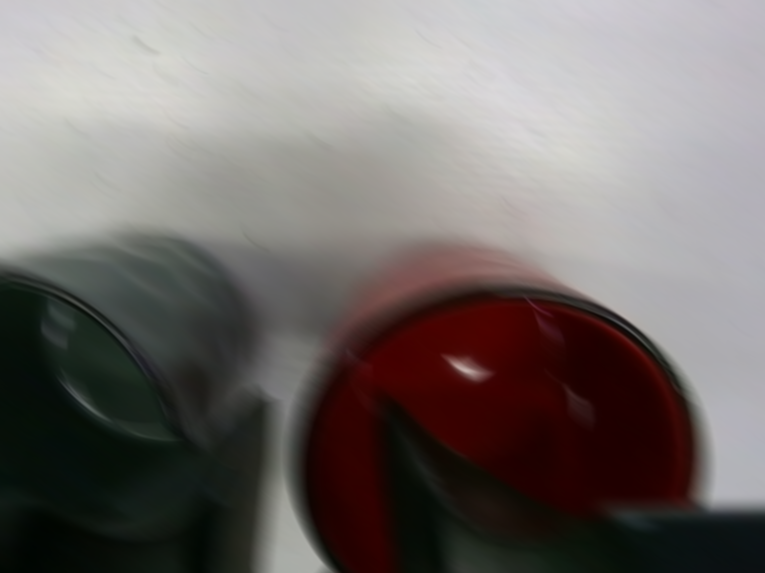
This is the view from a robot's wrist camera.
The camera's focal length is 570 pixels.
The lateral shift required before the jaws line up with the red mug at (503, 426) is 6.3 cm right.
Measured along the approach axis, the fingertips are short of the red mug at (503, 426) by 1.5 cm.
